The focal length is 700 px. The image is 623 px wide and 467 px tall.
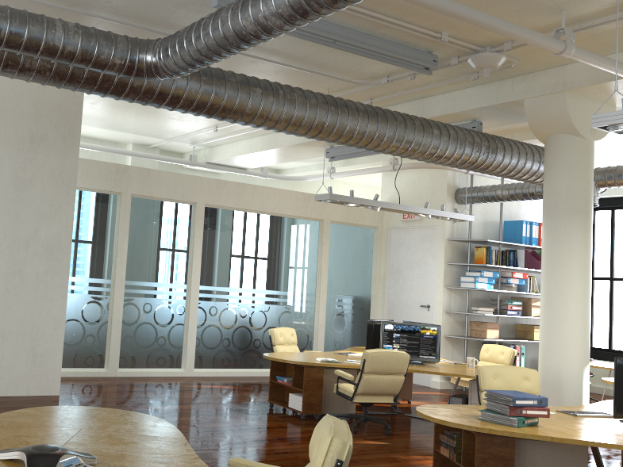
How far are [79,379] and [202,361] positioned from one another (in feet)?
8.16

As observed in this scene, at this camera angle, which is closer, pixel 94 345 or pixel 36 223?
pixel 36 223

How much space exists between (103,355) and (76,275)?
1403 millimetres

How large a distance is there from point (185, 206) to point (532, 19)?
21.5ft

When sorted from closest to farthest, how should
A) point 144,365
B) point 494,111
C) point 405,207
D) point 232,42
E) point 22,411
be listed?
point 22,411, point 232,42, point 494,111, point 405,207, point 144,365

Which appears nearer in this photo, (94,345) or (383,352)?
(383,352)

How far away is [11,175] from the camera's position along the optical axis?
28.2 feet

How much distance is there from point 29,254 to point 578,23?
672cm

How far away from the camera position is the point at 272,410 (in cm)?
966

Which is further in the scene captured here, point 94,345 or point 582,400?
point 94,345

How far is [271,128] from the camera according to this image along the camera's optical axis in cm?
754

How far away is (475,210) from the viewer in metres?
14.6

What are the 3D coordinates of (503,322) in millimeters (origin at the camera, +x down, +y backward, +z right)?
(1741, -15089, 3664)

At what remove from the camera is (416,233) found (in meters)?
14.6

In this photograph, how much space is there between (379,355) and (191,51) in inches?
183

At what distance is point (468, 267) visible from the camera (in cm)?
1413

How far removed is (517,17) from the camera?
7.42 m

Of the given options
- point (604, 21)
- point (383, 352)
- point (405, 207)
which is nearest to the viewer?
point (604, 21)

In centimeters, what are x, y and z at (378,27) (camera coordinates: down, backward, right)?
(-216, -765, 68)

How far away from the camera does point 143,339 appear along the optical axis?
1159 centimetres

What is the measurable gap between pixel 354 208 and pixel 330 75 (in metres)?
5.67

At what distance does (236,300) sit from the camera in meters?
12.9

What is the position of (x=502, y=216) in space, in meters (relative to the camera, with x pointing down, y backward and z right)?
(-0.34, -14.42, 3.50)
